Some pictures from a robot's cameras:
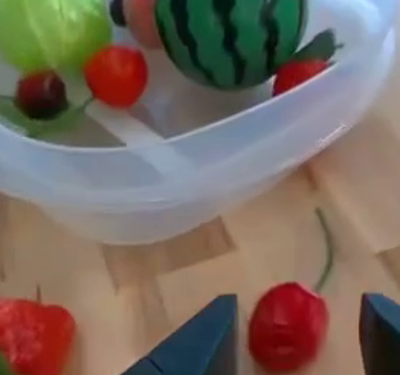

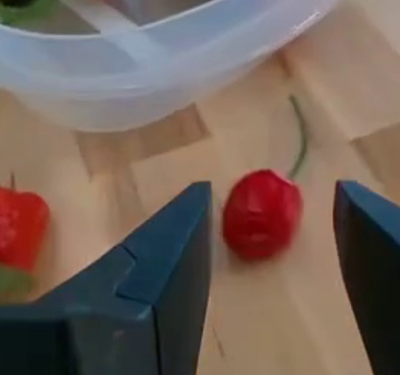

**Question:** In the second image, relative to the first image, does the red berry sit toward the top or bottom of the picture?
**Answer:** top

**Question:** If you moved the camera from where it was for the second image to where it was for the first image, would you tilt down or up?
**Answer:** up

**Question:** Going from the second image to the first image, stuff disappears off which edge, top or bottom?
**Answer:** bottom

